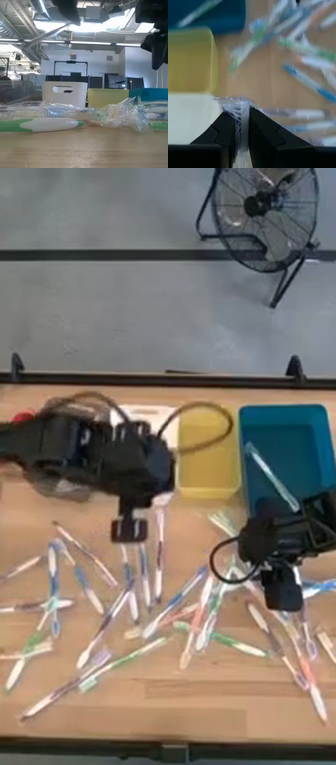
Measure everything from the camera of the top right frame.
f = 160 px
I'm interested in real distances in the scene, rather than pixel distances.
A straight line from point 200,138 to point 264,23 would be 32 cm long.
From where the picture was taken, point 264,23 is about 34 cm away.
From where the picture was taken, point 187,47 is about 36 cm away.
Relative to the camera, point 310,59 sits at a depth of 32 cm.
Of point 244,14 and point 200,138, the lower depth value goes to point 200,138.
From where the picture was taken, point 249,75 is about 34 cm away.
